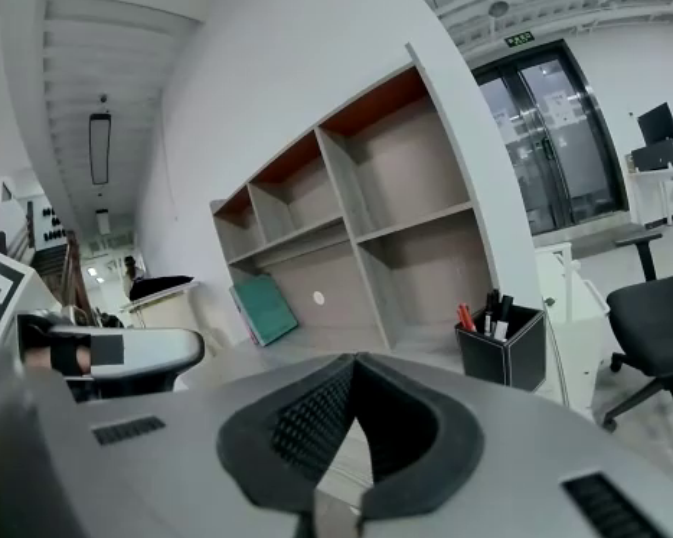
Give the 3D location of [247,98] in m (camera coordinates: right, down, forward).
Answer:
(-0.375, -0.672, 0.699)

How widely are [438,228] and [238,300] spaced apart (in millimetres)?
702

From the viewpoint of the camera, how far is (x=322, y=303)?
2.481 feet

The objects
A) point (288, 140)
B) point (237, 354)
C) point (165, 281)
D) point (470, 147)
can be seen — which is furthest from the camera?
point (165, 281)

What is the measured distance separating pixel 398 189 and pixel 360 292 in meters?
0.312

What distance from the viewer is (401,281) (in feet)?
1.813

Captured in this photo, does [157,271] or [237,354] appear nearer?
[237,354]

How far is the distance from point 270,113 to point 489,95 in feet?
9.791

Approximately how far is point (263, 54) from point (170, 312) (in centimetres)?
123.9

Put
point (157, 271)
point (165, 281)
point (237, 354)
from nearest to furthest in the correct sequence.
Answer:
1. point (237, 354)
2. point (165, 281)
3. point (157, 271)

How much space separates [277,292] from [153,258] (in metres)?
2.731

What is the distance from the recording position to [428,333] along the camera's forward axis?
0.485 metres

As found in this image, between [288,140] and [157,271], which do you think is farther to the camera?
[157,271]

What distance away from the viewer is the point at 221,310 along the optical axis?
1331 mm

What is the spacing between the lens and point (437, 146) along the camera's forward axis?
0.398 m

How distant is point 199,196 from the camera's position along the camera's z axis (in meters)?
1.124

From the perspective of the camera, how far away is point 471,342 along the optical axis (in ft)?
0.796

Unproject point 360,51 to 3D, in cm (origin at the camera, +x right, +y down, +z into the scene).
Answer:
(5.3, -57.0, 41.0)

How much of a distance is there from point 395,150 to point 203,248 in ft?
4.102

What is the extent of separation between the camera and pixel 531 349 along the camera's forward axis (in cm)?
20.2

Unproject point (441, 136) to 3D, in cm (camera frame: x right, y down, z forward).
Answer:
(22.4, -28.4, 38.5)

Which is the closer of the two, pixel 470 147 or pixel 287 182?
pixel 470 147

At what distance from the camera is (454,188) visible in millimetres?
406
